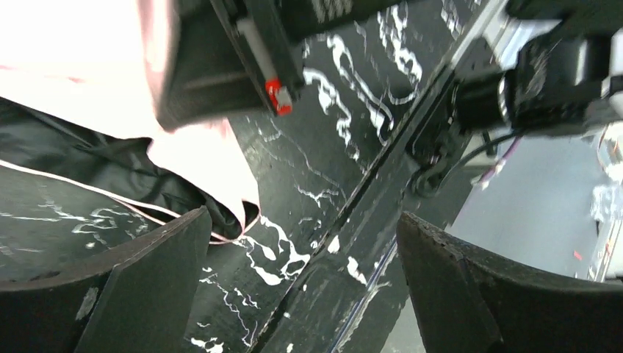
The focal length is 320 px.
(1) How far off is the pink fabric at (85, 49) from whoever took this picture?
A: 17.8 cm
B: 11.4 cm
C: 43.7 cm
D: 27.9 cm
Solution: A
(2) aim check on the pink fabric at (85, 49), tolerance 5 cm
A: Yes
B: No
Solution: B
(3) Give the lateral move that would center the gripper on the black fabric at (51, 146).
A: 14.7 cm left
B: 14.7 cm right
Solution: A
(4) In the direction the gripper is pointing, how far off is the black fabric at (51, 146)?
A: 23.8 cm
B: 5.0 cm
C: 10.9 cm
D: 51.9 cm
Solution: B
